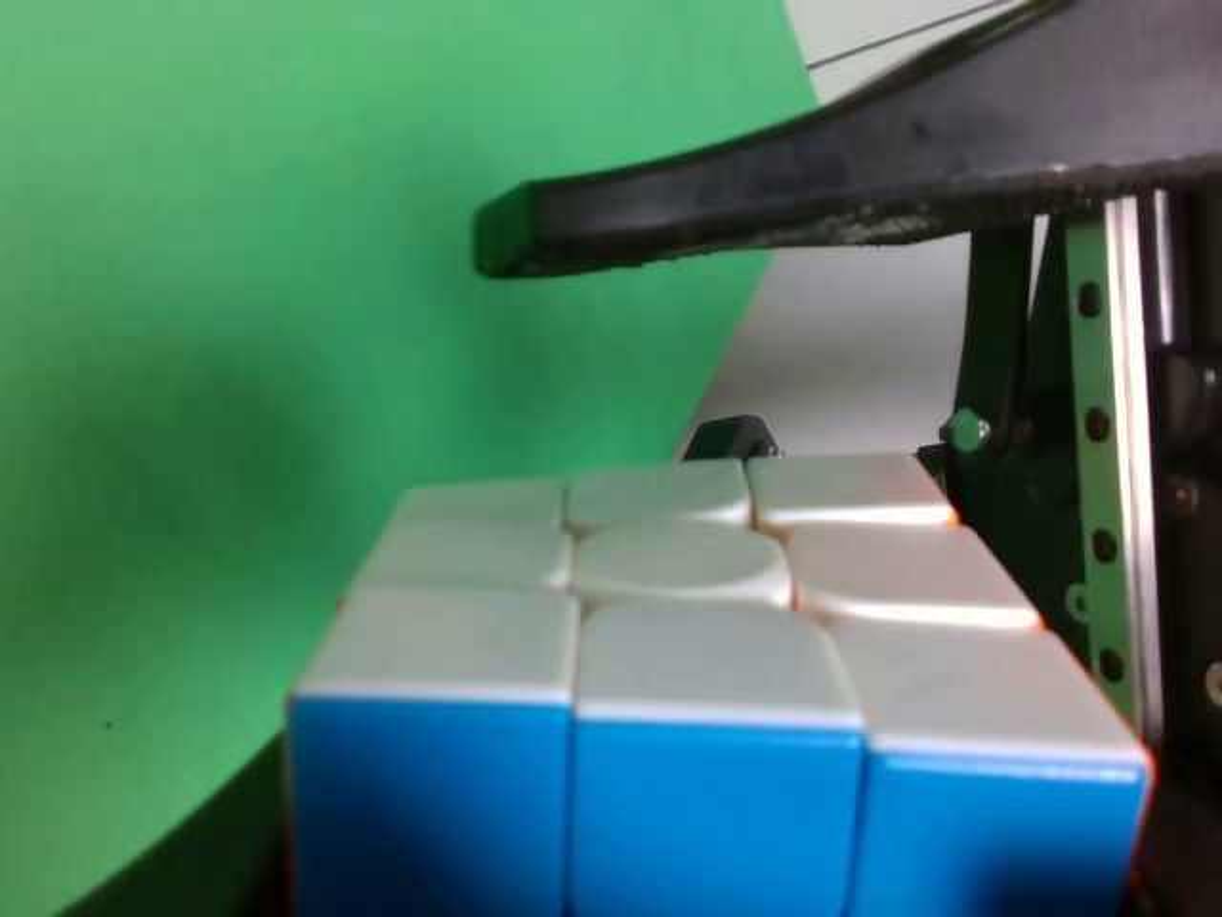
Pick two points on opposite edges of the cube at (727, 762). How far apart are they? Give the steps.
Actual span: about 1.7 cm
Opposite edges: (571, 757), (859, 767)
Span in the image = sqrt((859 - 571)^2 + (767 - 757)^2) = 288 px
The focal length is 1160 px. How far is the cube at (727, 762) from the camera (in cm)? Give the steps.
Distance = focal length * actual span / span in the image = 1160 * 1.7 / 288 = 6.8 cm
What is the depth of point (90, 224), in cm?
31.7
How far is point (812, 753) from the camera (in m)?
0.069
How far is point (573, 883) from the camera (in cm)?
7.3
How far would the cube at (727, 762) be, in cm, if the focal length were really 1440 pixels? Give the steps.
Distance = focal length * actual span / span in the image = 1440 * 1.7 / 288 = 8.5 cm
